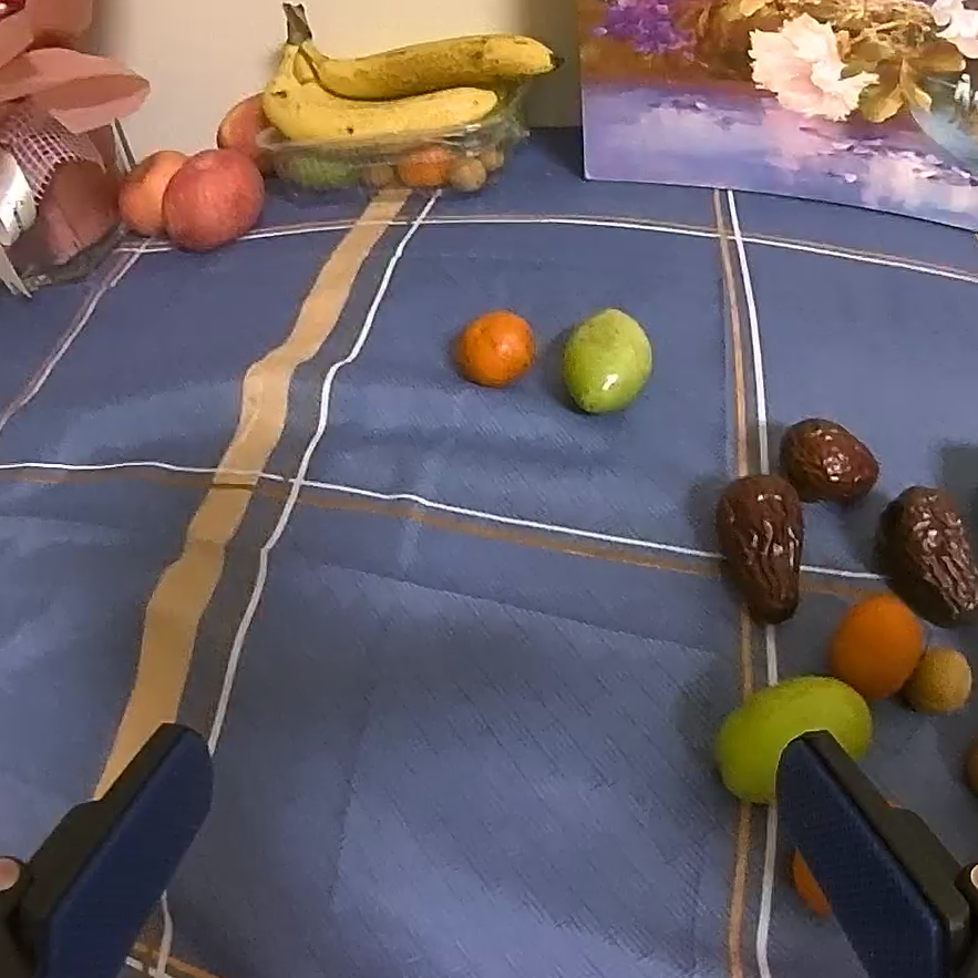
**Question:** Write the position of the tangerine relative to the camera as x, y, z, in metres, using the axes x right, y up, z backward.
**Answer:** (0.004, 0.079, -0.295)

